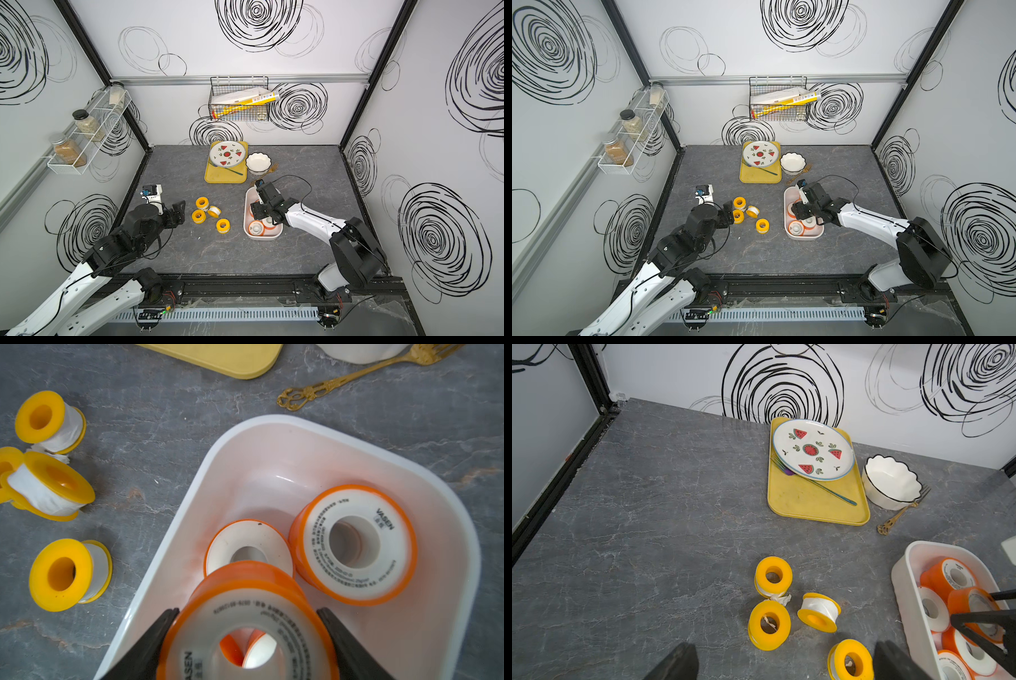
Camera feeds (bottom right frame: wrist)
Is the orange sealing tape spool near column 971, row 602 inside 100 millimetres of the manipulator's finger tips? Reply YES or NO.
NO

